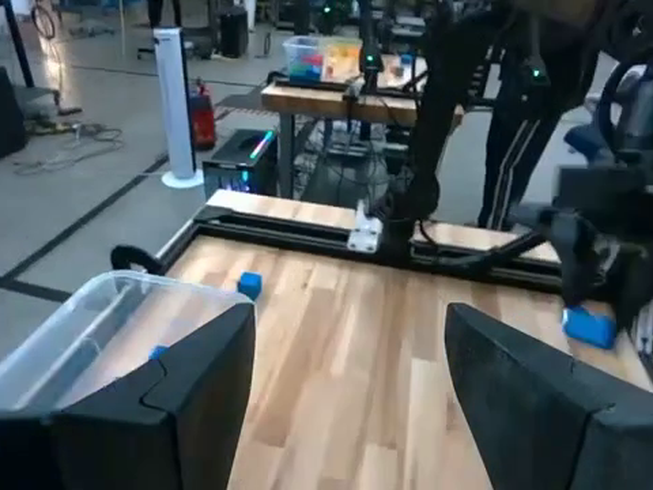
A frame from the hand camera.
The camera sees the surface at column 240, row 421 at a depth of 91 millimeters.
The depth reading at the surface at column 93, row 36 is 5472 millimeters.
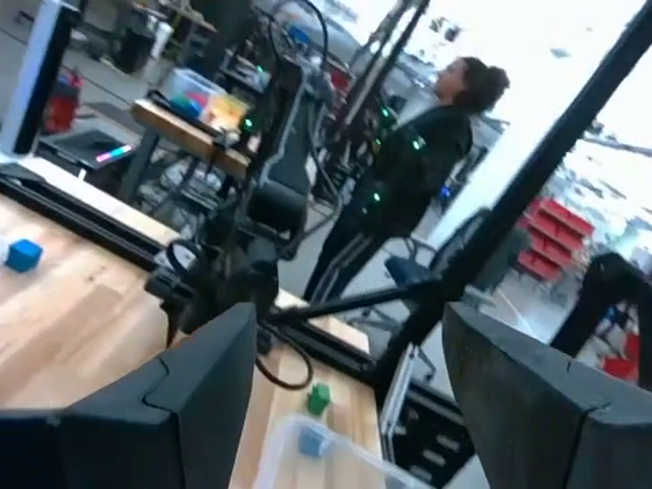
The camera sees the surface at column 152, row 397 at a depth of 61 millimeters.
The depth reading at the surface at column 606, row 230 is 4401 millimeters.
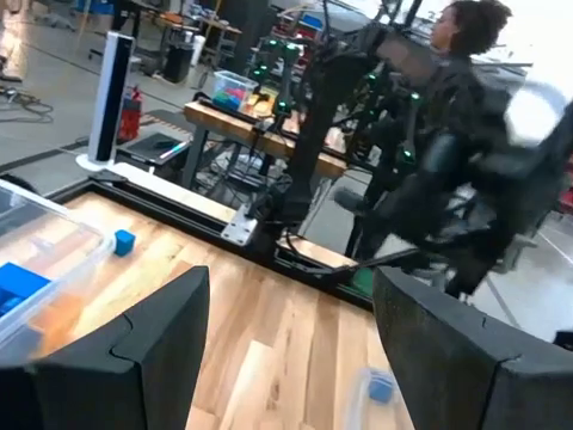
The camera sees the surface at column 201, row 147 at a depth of 1843 millimeters.
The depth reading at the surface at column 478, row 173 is 416 millimeters.
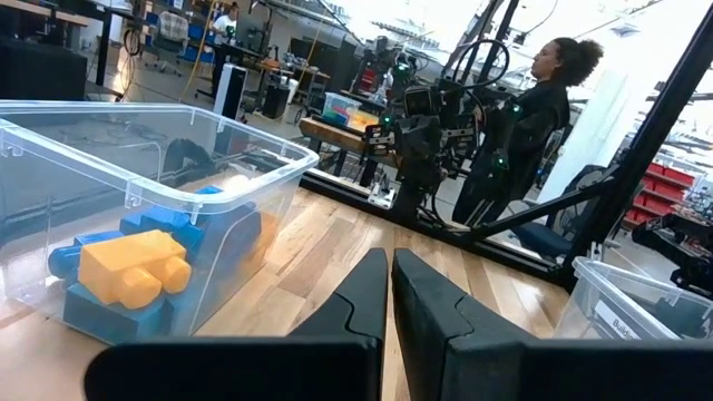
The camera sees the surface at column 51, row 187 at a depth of 228 millimeters.
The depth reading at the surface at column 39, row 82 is 2648 millimeters.
